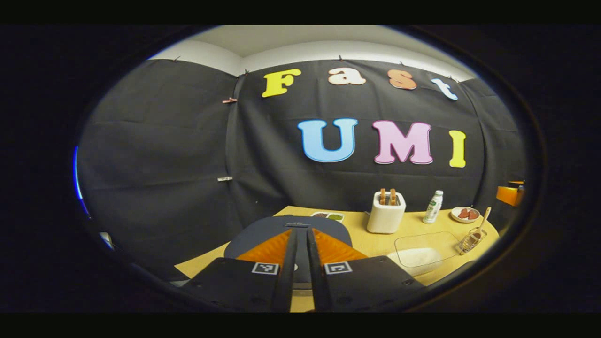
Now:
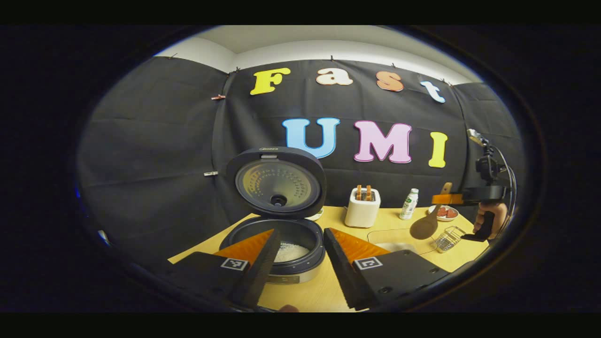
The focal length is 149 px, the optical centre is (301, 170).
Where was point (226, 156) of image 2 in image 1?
[240, 160]
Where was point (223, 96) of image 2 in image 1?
[235, 100]
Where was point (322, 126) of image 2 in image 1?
[339, 128]
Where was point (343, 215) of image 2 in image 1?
[365, 221]
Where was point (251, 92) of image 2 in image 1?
[263, 94]
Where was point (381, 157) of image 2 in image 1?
[402, 159]
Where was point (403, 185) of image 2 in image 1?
[425, 187]
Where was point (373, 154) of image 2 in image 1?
[394, 156]
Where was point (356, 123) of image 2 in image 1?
[374, 123]
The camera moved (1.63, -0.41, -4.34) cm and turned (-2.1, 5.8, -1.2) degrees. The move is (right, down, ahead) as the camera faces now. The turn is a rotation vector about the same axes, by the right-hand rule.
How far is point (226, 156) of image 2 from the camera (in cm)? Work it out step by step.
Same point in image 1: (240, 160)
Lens distortion: too large to triangulate
Depth ≈ 94.2 cm
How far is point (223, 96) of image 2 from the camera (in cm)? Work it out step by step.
Same point in image 1: (235, 100)
Lens distortion: too large to triangulate
Depth ≈ 86.1 cm
